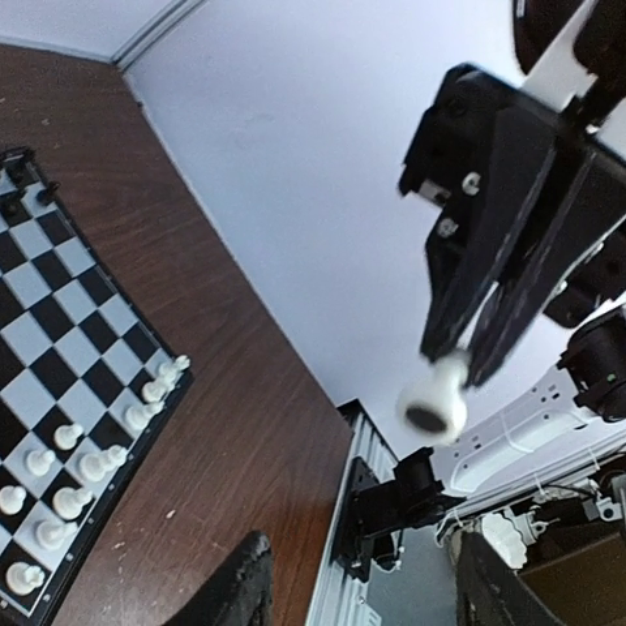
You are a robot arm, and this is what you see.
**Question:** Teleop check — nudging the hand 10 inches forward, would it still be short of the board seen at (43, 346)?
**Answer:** no

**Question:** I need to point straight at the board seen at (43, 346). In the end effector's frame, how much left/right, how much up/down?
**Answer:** left: 9.0 inches, down: 1.3 inches

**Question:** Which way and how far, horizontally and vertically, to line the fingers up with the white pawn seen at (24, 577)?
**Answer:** left: 7.3 inches, down: 4.1 inches

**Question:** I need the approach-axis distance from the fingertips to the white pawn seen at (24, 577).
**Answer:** 1.1 inches

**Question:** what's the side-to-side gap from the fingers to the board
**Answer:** left: 9.0 inches

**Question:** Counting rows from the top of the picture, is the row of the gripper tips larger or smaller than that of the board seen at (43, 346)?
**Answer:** larger

